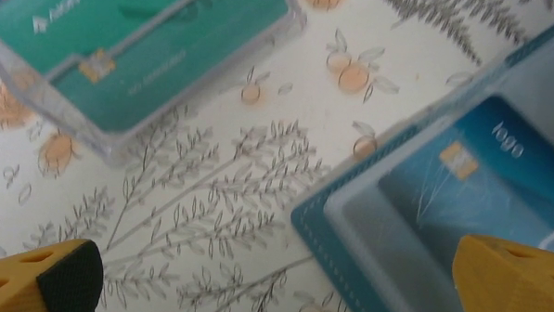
Direction to move the gripper sideways, toward the cloth at (208, 203): left.
In image terms, to be aligned with the gripper, the teal card at (143, 18) must travel to the right.
Measured from the gripper's fingertips, the farther of the wallet at (347, 240) and the box at (287, 13) is the box.
In this shot, the vertical image direction of the teal card at (143, 18) with respect to the cloth at (208, 203) is up.
